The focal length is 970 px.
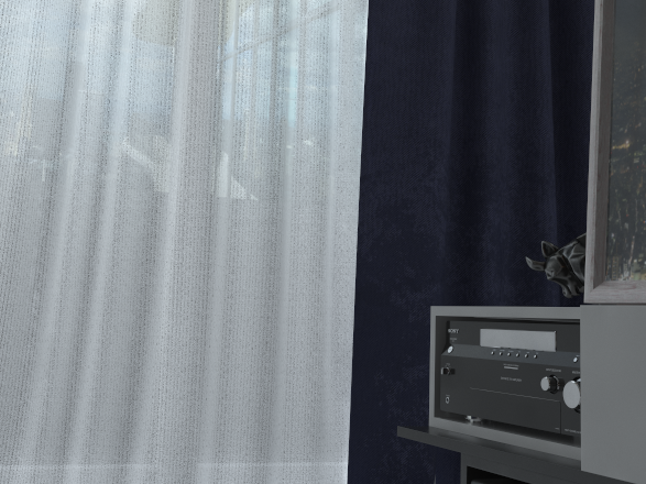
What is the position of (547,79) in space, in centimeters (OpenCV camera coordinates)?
(59, -43, 257)

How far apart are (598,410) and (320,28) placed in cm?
147

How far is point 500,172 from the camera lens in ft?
8.32

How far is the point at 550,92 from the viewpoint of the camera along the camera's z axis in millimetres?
2571

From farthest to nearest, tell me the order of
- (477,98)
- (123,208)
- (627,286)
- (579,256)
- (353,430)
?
(477,98), (353,430), (123,208), (579,256), (627,286)

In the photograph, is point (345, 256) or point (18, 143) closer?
point (18, 143)

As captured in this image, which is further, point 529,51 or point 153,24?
point 529,51

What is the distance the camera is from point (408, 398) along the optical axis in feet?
7.81

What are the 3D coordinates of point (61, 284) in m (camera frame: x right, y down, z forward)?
(-0.57, 0.09, 2.11)

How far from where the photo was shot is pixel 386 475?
238cm

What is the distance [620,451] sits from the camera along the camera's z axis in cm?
109

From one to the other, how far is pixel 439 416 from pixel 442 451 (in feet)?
3.18

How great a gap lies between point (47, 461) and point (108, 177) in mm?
619

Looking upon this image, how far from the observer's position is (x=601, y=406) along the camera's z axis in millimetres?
1125

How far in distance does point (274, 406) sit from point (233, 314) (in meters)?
0.23

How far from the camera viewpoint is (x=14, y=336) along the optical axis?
2.03 metres

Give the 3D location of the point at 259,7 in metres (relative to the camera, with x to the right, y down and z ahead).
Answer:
(-0.15, -0.57, 2.32)

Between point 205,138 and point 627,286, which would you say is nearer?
point 627,286

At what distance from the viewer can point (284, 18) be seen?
2289mm

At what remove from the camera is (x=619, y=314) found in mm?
1106

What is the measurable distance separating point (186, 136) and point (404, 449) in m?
0.91

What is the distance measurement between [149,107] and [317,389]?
2.52 feet

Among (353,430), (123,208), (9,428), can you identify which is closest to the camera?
(9,428)
